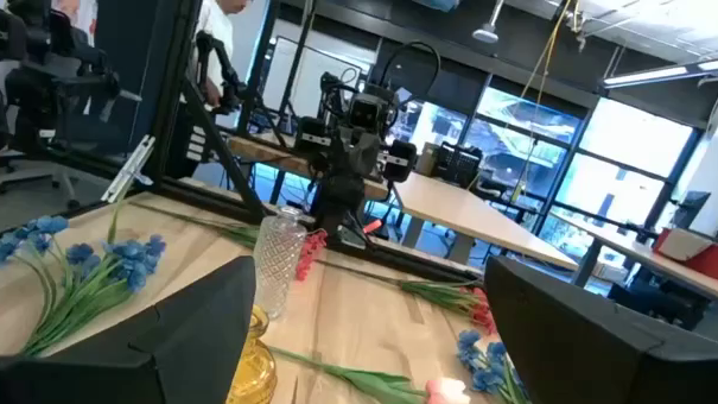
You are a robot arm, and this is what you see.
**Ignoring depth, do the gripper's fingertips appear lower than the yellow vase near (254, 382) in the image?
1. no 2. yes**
1

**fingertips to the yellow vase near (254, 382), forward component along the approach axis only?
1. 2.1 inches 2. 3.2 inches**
2

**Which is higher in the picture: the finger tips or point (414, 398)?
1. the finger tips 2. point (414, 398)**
1

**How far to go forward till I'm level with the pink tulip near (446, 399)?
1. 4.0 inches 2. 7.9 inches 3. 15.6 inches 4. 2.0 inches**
2

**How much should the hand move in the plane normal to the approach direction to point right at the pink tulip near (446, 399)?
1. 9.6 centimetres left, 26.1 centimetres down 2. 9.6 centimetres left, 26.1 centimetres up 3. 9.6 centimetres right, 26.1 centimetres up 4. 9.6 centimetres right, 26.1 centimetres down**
4

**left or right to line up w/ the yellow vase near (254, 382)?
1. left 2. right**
1

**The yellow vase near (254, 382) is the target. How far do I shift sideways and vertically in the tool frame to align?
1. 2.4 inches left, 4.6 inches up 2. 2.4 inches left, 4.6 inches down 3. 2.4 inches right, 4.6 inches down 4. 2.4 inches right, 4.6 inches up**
2

